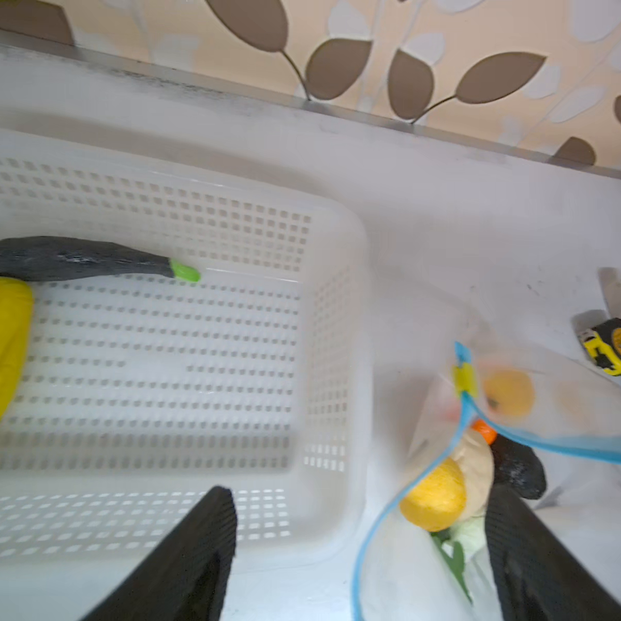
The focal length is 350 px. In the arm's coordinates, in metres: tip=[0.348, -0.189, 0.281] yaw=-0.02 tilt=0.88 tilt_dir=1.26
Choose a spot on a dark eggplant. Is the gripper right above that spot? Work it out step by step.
Dark eggplant: at (33, 260)
Where the gripper would land: (266, 471)
Error right in the image ≈ -0.208 m
Error up in the image ≈ 0.159 m
Image right, in the arm's axes = (cos(yaw), sin(yaw)) = (cos(-0.02), sin(-0.02)) = (1.000, -0.020)
Image up, in the arm's axes = (-sin(yaw), cos(yaw)) = (0.020, 1.000)
Move = error right * image right + error up * image up = -0.208 * (1.000, -0.020) + 0.159 * (0.020, 1.000) = (-0.205, 0.163) m
New position = tip + move = (0.348, -0.189) + (-0.205, 0.163) = (0.143, -0.026) m
Length of the move = sqrt((-0.205)^2 + 0.163^2) = 0.262 m
Lined up (within 0.02 m)? 0.262 >= 0.02, so no
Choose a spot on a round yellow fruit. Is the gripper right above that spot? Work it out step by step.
Round yellow fruit: at (433, 503)
Where the gripper would land: (266, 471)
Error right in the image ≈ 0.107 m
Error up in the image ≈ -0.018 m
Image right, in the arm's axes = (cos(yaw), sin(yaw)) = (cos(-0.02), sin(-0.02)) = (1.000, -0.020)
Image up, in the arm's axes = (-sin(yaw), cos(yaw)) = (0.020, 1.000)
Move = error right * image right + error up * image up = 0.107 * (1.000, -0.020) + (-0.018) * (0.020, 1.000) = (0.107, -0.020) m
New position = tip + move = (0.348, -0.189) + (0.107, -0.020) = (0.455, -0.209) m
Length of the move = sqrt(0.107^2 + (-0.020)^2) = 0.109 m
Lined up (within 0.02 m)? 0.109 >= 0.02, so no
